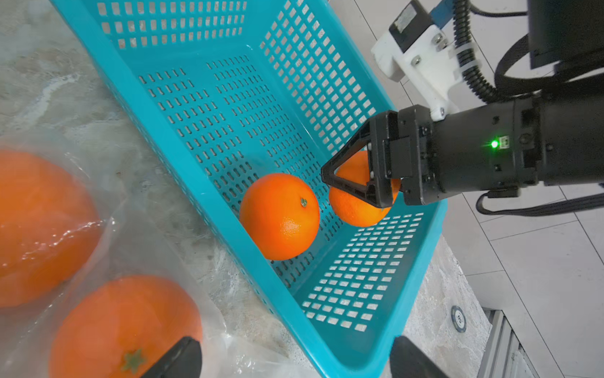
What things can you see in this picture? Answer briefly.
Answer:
Oranges, a basket, clear plastic bags, a black robot gripper, cables, a countertop
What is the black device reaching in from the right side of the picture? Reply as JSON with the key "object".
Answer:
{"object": "robot arm with a gripper"}
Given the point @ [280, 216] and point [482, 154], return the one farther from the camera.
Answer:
the point @ [280, 216]
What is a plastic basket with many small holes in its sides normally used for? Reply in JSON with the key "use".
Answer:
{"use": "holding and storing or carrying items"}
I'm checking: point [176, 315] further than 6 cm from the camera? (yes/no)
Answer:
yes
